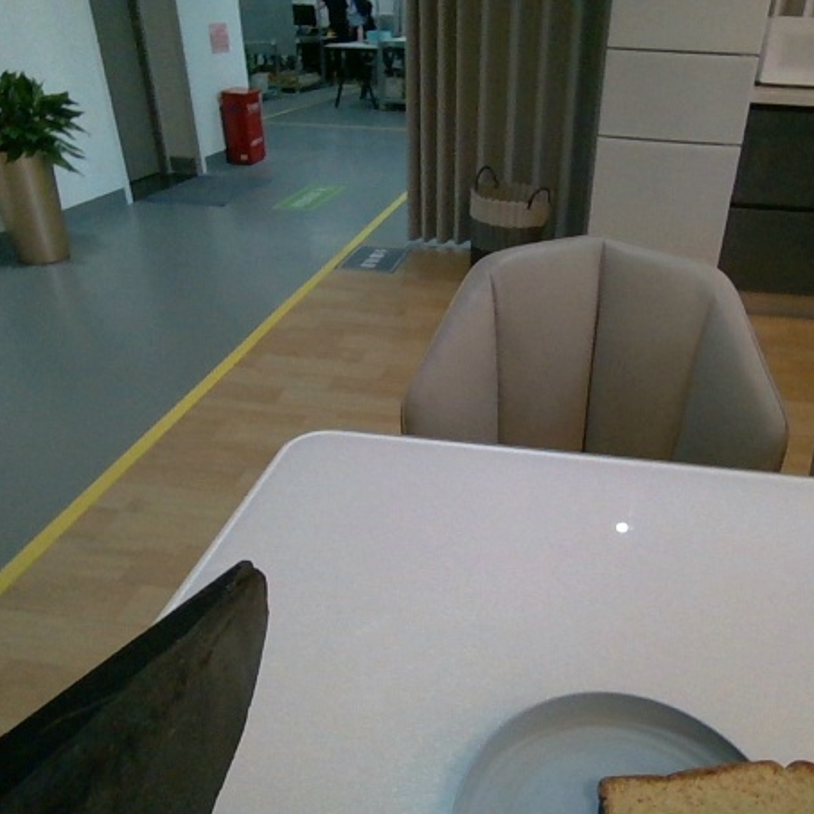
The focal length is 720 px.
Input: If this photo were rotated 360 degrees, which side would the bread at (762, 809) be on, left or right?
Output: right
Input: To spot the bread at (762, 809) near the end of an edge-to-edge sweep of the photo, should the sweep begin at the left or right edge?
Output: left
